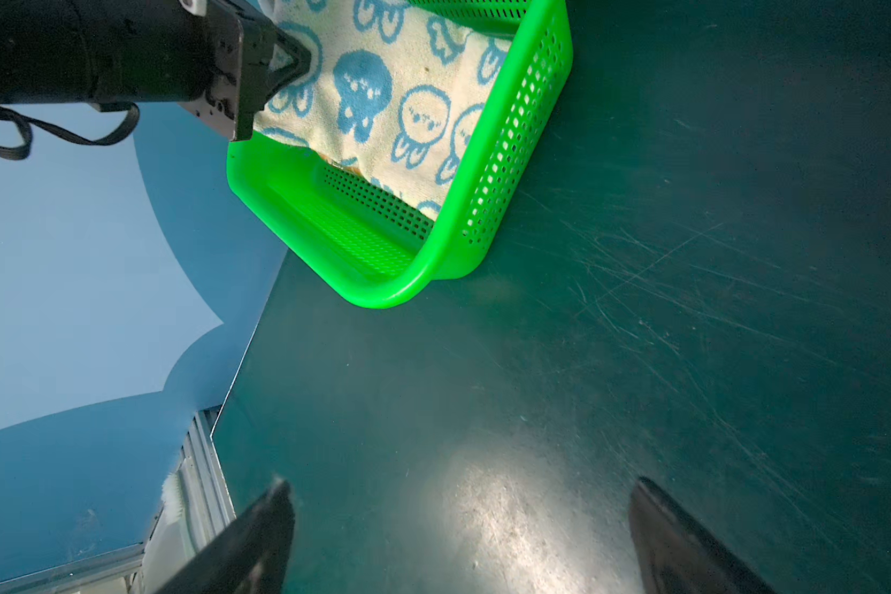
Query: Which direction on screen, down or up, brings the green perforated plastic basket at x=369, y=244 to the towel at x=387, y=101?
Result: up
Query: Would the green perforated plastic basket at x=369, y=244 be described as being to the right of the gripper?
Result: nope
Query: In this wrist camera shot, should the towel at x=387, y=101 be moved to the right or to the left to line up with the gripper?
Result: right
